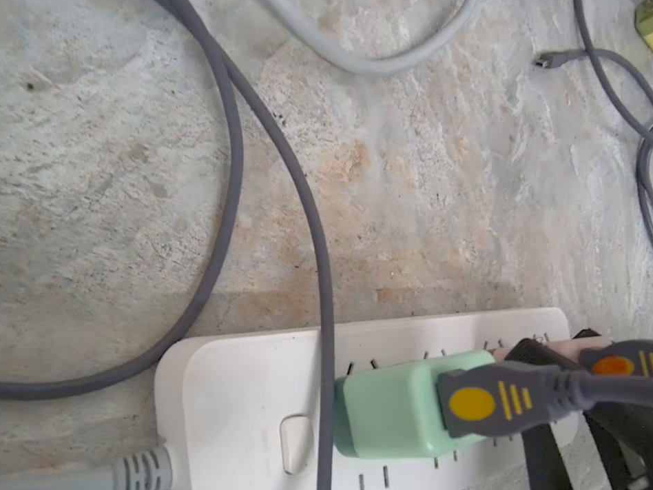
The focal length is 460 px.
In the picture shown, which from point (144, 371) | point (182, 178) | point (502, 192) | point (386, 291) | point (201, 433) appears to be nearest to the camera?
point (201, 433)

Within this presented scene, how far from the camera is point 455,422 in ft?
0.384

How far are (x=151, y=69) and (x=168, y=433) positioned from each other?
0.118 metres

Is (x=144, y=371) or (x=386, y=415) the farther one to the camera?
(x=144, y=371)

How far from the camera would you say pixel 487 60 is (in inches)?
11.87

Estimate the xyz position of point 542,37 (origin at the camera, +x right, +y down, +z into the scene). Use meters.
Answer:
(0.148, -0.129, 0.347)

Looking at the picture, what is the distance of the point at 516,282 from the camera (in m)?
0.282

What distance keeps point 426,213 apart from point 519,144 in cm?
10.3

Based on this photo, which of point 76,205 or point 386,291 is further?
point 386,291

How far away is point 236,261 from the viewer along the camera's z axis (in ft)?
0.581

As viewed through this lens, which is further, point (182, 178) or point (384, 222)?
point (384, 222)

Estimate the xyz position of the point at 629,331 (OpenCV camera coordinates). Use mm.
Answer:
(239, 66, 361)

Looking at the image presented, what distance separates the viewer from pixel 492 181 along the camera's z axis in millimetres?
284

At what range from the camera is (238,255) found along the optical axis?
0.178 metres

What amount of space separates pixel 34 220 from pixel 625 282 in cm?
39.6

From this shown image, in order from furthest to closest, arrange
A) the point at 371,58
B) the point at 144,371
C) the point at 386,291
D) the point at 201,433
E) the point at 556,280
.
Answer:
the point at 556,280 > the point at 371,58 > the point at 386,291 > the point at 144,371 > the point at 201,433

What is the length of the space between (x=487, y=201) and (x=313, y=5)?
135mm

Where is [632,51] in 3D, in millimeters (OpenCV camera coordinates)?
(266, -153, 439)

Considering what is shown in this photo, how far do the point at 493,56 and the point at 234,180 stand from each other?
0.667ft

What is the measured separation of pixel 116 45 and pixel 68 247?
68 mm

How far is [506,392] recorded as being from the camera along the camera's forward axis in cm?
11.0

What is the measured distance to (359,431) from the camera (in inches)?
5.39

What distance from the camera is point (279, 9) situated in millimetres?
210
